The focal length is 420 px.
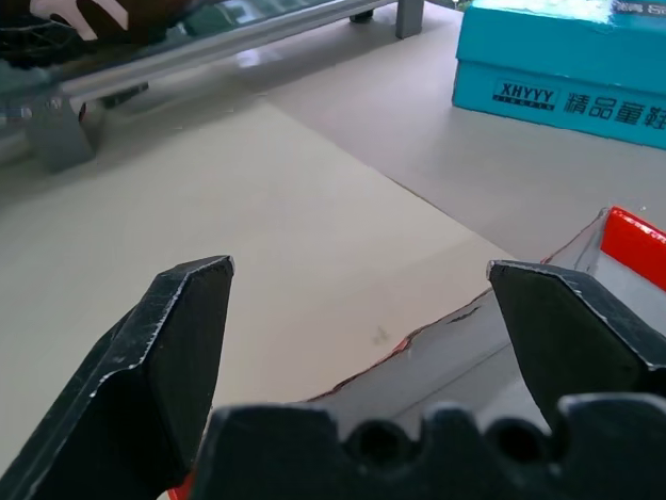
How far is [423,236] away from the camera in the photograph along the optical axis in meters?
0.283

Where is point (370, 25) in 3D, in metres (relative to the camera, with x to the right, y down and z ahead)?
(0.052, -0.314, 0.585)

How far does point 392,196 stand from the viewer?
0.314 metres

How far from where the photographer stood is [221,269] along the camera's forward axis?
0.095 meters

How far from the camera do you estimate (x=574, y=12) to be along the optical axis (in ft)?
1.086

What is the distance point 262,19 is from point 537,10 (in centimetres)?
25.2

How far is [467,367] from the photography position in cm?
19.7

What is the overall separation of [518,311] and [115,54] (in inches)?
15.21

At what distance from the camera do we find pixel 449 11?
24.22 inches

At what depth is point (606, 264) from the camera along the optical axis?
0.181 metres

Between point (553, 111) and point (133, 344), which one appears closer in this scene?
point (133, 344)

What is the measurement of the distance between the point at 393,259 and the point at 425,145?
0.144 metres

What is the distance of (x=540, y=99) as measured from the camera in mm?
364

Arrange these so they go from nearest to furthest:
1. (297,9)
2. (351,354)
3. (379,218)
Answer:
(351,354) < (379,218) < (297,9)

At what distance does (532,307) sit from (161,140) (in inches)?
14.70

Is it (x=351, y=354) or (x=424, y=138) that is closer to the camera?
(x=351, y=354)

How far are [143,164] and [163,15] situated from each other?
0.134 meters

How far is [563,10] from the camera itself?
1.102 ft

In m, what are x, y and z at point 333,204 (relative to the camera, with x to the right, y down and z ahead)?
(0.000, -0.033, 0.309)

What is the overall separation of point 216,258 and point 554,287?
70mm

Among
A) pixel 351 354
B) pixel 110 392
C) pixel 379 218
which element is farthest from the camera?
pixel 379 218

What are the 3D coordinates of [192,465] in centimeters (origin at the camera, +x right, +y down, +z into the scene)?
(-2.2, 3.4, 6.7)

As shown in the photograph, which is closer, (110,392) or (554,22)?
(110,392)
